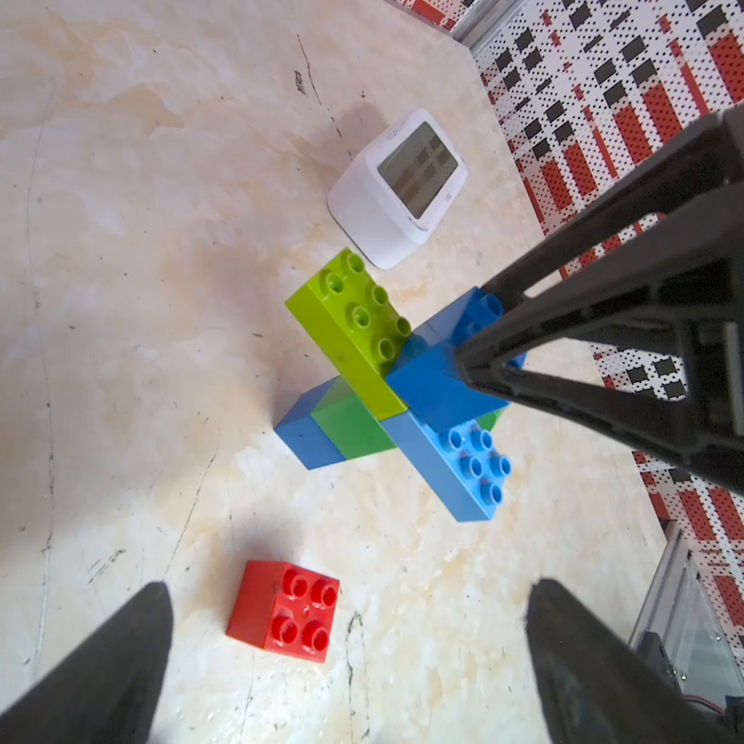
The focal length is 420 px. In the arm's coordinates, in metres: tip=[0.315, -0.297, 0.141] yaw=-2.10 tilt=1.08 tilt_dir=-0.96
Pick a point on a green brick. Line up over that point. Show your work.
Green brick: at (345, 311)
Where the gripper would land: (173, 596)
Gap right in the picture: about 0.018 m
Gap up in the picture: about 0.095 m
Picture right, in the arm's axes = (cos(yaw), sin(yaw)) = (cos(-2.10), sin(-2.10)) = (-0.505, -0.863)
Picture up, in the arm's axes = (-sin(yaw), cos(yaw)) = (0.863, -0.505)
Move = gap right * picture right + gap up * picture up = 0.018 * (-0.505, -0.863) + 0.095 * (0.863, -0.505) = (0.073, -0.064) m
Goal = tip + move = (0.315, -0.297) + (0.073, -0.064) = (0.388, -0.361) m
Distance to move = sqrt(0.073^2 + (-0.064)^2) = 0.097 m
Lined up already (within 0.02 m)? 0.097 >= 0.02, so no
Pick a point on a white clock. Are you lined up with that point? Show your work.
White clock: at (394, 192)
Where the gripper would land: (173, 596)
Gap right in the picture: about 0.095 m
Gap up in the picture: about 0.242 m
Picture right, in the arm's axes = (cos(yaw), sin(yaw)) = (cos(-2.10), sin(-2.10)) = (-0.505, -0.863)
Picture up, in the arm's axes = (-sin(yaw), cos(yaw)) = (0.863, -0.505)
Move = gap right * picture right + gap up * picture up = 0.095 * (-0.505, -0.863) + 0.242 * (0.863, -0.505) = (0.161, -0.204) m
Goal = tip + move = (0.315, -0.297) + (0.161, -0.204) = (0.476, -0.501) m
Distance to move = sqrt(0.161^2 + (-0.204)^2) = 0.260 m
Lined up (within 0.02 m)? 0.260 >= 0.02, so no
